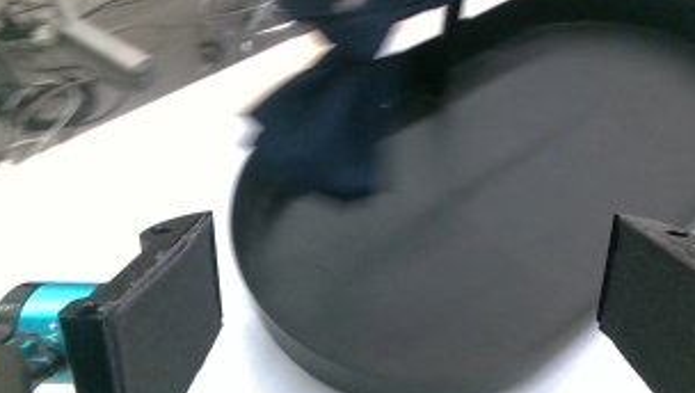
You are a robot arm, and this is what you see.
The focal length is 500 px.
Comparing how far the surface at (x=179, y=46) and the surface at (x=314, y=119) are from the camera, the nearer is the surface at (x=314, y=119).
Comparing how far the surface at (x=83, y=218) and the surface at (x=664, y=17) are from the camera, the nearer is the surface at (x=83, y=218).
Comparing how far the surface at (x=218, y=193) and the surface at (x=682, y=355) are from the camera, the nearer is the surface at (x=682, y=355).
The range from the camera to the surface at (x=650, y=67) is 0.283 m.
